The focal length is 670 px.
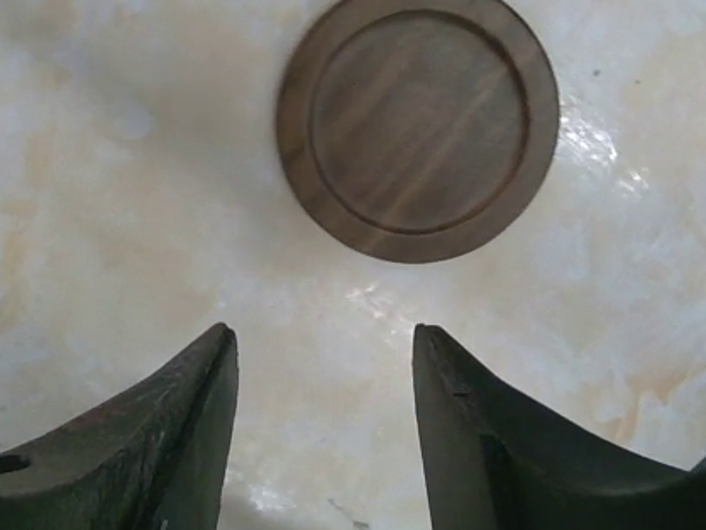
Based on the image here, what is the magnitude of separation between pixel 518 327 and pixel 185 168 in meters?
0.127

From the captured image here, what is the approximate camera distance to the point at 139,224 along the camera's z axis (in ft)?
0.720

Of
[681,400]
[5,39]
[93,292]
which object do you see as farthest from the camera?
[681,400]

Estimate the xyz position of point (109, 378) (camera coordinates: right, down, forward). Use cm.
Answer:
(-8.7, 4.0, 23.6)

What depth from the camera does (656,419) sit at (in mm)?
249

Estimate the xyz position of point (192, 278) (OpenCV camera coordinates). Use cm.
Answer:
(-5.5, 0.5, 22.6)

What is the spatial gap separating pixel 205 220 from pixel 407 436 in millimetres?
108

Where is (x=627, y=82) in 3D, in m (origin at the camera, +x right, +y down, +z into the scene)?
(0.088, -0.059, 0.211)

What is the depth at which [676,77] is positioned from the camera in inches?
8.32

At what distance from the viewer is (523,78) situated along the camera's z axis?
205 millimetres

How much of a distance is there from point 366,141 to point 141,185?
0.246 ft

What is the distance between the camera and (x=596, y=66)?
21.0cm

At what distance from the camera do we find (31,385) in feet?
0.774

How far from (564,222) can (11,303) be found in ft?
0.629

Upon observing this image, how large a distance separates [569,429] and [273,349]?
0.516 feet

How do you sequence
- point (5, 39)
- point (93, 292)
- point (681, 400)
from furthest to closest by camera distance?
point (681, 400) > point (93, 292) > point (5, 39)

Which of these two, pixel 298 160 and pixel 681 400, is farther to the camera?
pixel 681 400

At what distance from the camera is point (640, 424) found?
9.81 inches

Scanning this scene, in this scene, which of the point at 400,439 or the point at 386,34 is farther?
the point at 400,439

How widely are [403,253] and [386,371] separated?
1.81 inches

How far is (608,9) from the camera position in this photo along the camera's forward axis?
204 mm

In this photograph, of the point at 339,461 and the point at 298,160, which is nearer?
the point at 298,160

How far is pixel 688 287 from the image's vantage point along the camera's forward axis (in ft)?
0.766
